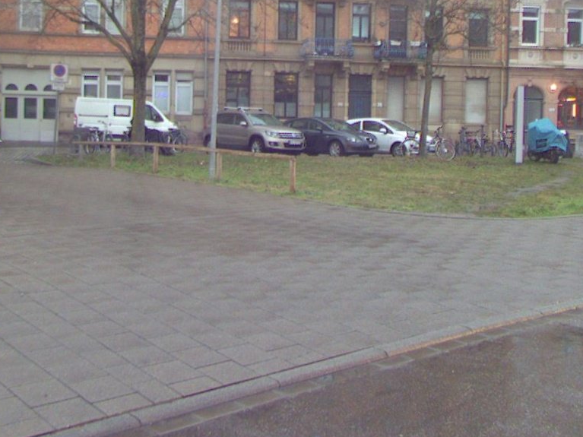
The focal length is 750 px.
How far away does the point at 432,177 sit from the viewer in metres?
18.6

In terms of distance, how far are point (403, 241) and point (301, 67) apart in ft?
98.6

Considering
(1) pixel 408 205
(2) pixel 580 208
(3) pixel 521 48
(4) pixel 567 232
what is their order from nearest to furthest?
(4) pixel 567 232
(1) pixel 408 205
(2) pixel 580 208
(3) pixel 521 48

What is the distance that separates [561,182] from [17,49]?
2635cm

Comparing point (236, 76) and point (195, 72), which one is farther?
point (236, 76)

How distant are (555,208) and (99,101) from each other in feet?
77.5

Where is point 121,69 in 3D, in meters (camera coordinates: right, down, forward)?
(-8.47, -7.14, 36.51)

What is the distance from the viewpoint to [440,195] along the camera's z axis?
47.5 ft

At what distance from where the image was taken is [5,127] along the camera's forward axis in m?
35.8

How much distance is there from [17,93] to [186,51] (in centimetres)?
864

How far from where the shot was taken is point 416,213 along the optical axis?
1143cm

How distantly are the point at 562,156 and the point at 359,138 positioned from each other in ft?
26.3

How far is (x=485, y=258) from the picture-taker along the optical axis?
8.49 metres

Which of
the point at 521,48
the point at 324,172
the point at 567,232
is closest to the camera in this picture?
the point at 567,232

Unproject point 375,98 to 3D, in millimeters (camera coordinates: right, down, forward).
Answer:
(4327, -6009, 39356)

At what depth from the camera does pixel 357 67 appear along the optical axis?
128ft

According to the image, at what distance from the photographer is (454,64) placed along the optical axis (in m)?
40.0

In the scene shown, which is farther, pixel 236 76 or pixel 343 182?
pixel 236 76

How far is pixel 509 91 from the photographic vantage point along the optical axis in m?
40.9

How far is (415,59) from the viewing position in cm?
3899

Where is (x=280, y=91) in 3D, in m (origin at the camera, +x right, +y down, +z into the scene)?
(-0.65, -7.08, 43.21)

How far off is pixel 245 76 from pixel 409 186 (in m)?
26.8

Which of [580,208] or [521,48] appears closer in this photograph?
[580,208]
